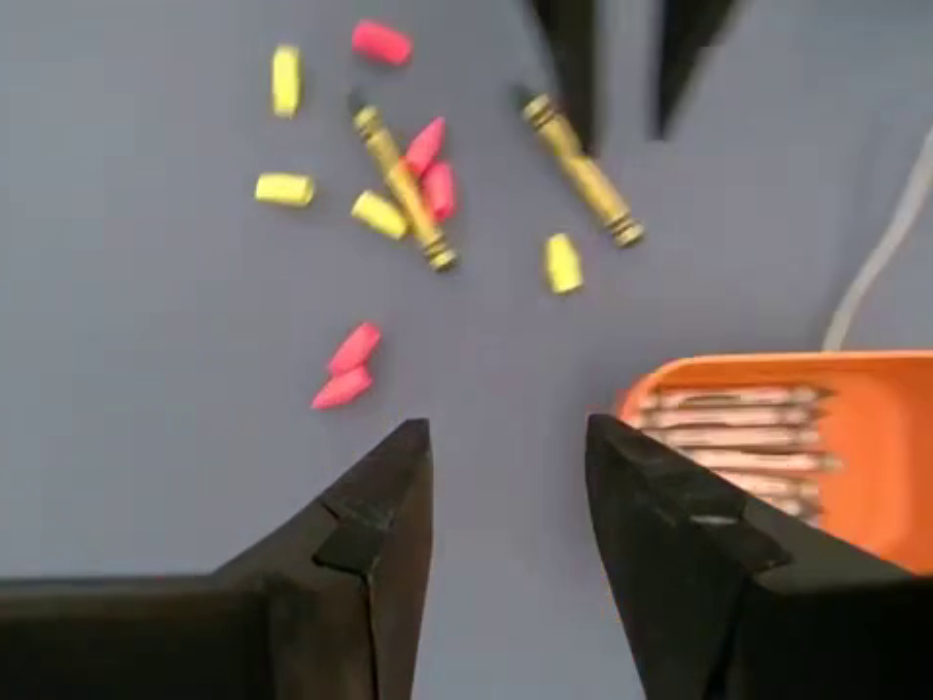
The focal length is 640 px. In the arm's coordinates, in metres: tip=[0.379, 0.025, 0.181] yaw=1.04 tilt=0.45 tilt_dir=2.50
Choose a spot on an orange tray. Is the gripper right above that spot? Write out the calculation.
Orange tray: pixel (926, 401)
Spot straight below the gripper: (448, 428)
Gap right in the image: about 0.204 m
Gap up in the image: about 0.013 m
Image right, in the arm's axes = (cos(yaw), sin(yaw)) = (cos(1.04), sin(1.04)) = (0.506, 0.862)
Image up, in the arm's axes = (-sin(yaw), cos(yaw)) = (-0.862, 0.506)
Move = gap right * image right + gap up * image up = 0.204 * (0.506, 0.862) + 0.013 * (-0.862, 0.506) = (0.092, 0.182) m
Goal = tip + move = (0.379, 0.025) + (0.092, 0.182) = (0.471, 0.207) m
Distance to move = sqrt(0.092^2 + 0.182^2) = 0.204 m
Lined up (within 0.02 m)? 0.204 >= 0.02, so no
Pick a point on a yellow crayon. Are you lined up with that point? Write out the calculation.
Yellow crayon: pixel (543, 115)
Spot straight below the gripper: (448, 428)
Gap right in the image: about 0.041 m
Gap up in the image: about 0.141 m
Image right, in the arm's axes = (cos(yaw), sin(yaw)) = (cos(1.04), sin(1.04)) = (0.506, 0.862)
Image up, in the arm's axes = (-sin(yaw), cos(yaw)) = (-0.862, 0.506)
Move = gap right * image right + gap up * image up = 0.041 * (0.506, 0.862) + 0.141 * (-0.862, 0.506) = (-0.101, 0.107) m
Goal = tip + move = (0.379, 0.025) + (-0.101, 0.107) = (0.278, 0.132) m
Distance to move = sqrt((-0.101)^2 + 0.107^2) = 0.147 m
Lined up (within 0.02 m)? 0.147 >= 0.02, so no
